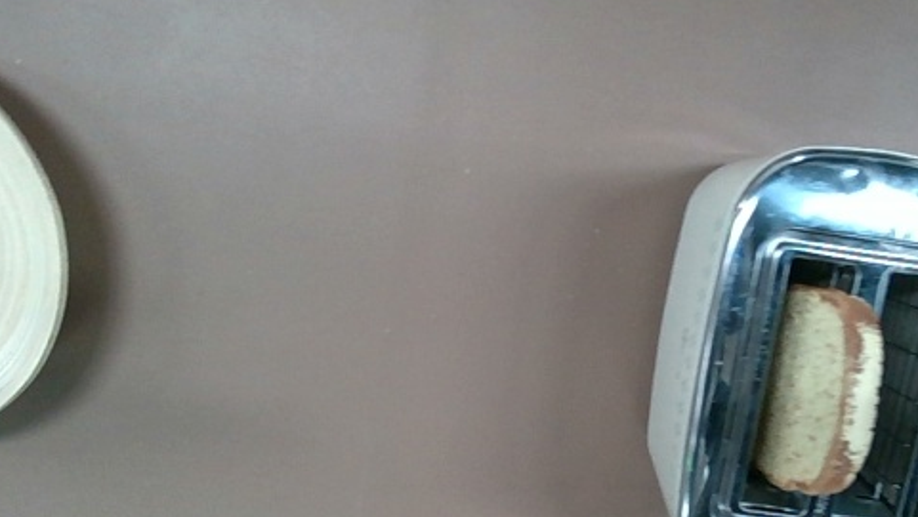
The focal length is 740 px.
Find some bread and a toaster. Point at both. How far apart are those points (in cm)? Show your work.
Bread: at (819, 405), depth ≈ 36.7 cm
Toaster: at (909, 233), depth ≈ 37.0 cm
Gap in the image plane ≈ 9.8 cm
Depth gap = 37.0 − 36.7 = 0.3 cm
Total distance = √(gap in the image plane² + depth gap²) = √(9.8² + 0.3²) = 9.8 cm
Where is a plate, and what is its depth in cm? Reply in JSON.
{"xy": [6, 220], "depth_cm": 52.0}
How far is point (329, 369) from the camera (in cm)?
57.1
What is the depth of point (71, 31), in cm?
52.1
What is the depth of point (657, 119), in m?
0.532
